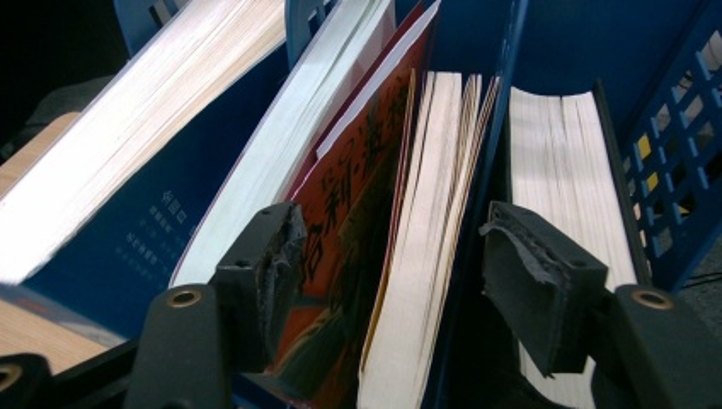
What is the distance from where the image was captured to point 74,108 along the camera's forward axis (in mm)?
1505

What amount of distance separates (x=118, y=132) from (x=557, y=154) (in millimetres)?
170

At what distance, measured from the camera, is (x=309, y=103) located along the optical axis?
0.436 ft

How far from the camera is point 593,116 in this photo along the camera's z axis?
0.164 m

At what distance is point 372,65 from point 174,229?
103 mm

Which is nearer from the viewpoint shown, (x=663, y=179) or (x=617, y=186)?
(x=617, y=186)

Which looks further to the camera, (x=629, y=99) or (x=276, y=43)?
(x=629, y=99)

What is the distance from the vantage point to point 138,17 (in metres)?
0.170

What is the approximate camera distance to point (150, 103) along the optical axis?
0.141 meters

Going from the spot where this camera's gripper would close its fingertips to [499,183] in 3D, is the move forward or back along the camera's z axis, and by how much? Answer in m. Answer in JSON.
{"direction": "forward", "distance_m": 0.038}

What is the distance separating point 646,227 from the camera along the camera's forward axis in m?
0.178

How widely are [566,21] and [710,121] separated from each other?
3.11 inches

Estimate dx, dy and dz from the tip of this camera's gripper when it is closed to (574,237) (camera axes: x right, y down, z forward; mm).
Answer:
(66, 5, 16)

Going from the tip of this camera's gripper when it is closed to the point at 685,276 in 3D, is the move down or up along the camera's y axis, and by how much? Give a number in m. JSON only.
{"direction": "down", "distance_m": 0.022}

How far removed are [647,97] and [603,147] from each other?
0.079m

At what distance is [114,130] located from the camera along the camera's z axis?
0.132 m

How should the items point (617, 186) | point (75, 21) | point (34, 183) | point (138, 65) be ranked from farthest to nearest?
point (75, 21) > point (138, 65) > point (617, 186) > point (34, 183)

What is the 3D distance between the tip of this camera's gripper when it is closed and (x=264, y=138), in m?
0.050

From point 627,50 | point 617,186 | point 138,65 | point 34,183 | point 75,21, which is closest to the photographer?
point 34,183

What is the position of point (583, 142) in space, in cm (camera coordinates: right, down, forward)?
(9.5, -2.6, 15.6)

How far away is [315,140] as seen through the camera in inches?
4.89

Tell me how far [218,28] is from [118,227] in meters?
0.105

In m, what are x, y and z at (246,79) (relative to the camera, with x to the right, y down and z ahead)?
(-0.047, -0.051, 0.151)

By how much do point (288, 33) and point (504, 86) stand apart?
0.271 ft

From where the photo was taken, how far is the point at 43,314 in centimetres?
12.3

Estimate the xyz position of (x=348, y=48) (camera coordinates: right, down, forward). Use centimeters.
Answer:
(-0.5, -6.5, 15.3)

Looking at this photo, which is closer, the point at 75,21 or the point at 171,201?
the point at 171,201
